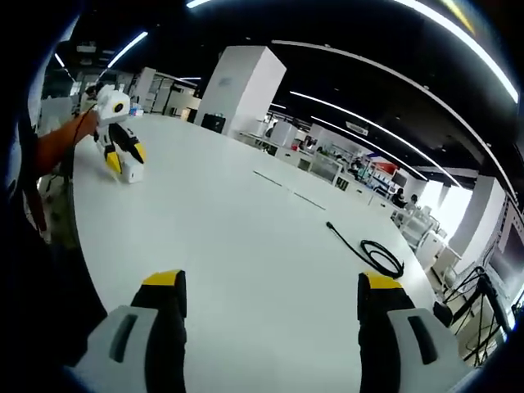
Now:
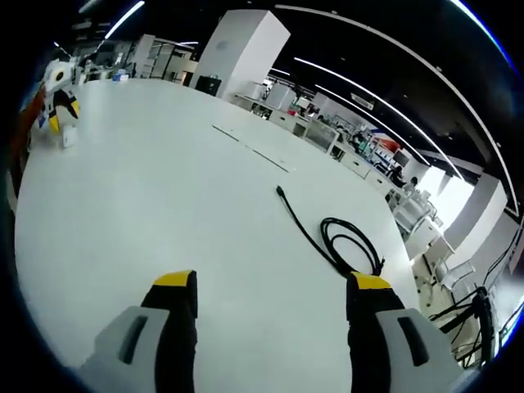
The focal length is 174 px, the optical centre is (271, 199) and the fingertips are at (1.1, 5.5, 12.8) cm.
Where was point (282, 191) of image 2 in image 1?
[332, 225]
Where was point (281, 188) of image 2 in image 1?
[330, 223]
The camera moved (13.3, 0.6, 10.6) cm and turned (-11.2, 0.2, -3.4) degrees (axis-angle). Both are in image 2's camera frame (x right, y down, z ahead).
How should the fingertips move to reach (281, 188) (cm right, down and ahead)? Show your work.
Match in image 1: (330, 223)
Lens distortion: too large to triangulate
Depth ~ 33.3 cm
Right of the camera = (x - centre x) * depth / focal length = (281 - 271) * 33.3 / 174 = 1.9 cm
Down from the camera = (y - centre y) * depth / focal length = (188 - 199) * 33.3 / 174 = -2.1 cm
Offset = (right, down, depth) - fingertips = (1.9, -2.1, 33.3) - (1.1, 5.5, 12.8) = (0.8, -7.6, 20.5) cm
Between the fingers? no
